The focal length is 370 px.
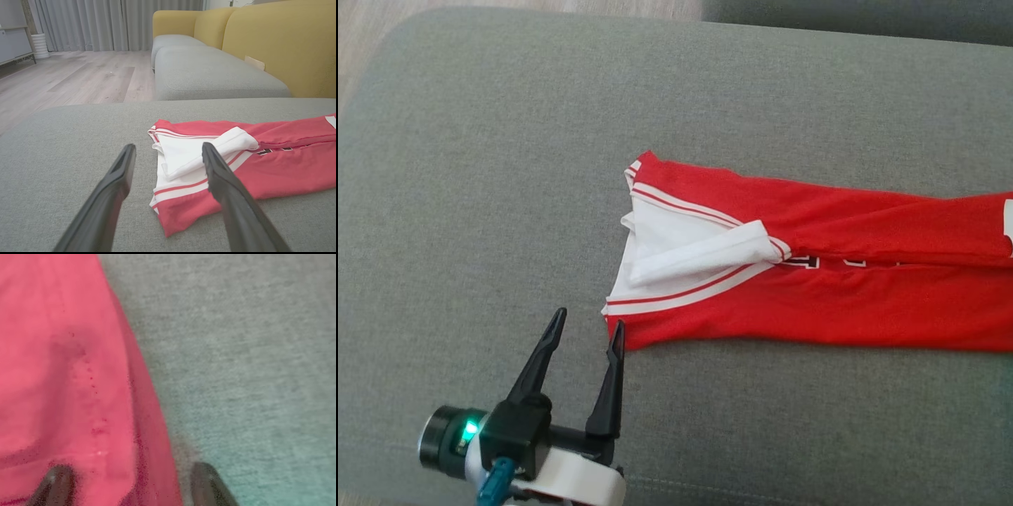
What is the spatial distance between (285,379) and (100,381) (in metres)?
0.054

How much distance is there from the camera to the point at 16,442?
92mm

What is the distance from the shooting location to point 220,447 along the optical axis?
10.2cm

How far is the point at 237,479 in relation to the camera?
0.322 feet

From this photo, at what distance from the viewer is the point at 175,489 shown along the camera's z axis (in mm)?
93

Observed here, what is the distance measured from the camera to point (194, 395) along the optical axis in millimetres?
110

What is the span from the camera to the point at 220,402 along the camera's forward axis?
0.357 ft

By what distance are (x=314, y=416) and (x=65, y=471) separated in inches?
2.77

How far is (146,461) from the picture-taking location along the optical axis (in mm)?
95

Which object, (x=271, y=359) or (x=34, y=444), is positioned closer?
(x=34, y=444)

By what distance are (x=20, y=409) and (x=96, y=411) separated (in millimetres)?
20

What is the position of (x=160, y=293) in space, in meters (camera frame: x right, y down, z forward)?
(-0.003, -0.027, 0.127)

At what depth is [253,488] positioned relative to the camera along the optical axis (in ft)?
0.319

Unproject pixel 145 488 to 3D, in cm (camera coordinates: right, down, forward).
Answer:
(-0.6, 2.8, 9.2)

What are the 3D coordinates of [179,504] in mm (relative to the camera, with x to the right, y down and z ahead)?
(3, 32, 92)

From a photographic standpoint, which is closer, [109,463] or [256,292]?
[109,463]

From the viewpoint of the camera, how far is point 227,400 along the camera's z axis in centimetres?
10.9

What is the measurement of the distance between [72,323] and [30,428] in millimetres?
30

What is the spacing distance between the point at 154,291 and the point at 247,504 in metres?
0.074

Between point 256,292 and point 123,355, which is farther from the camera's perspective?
point 256,292
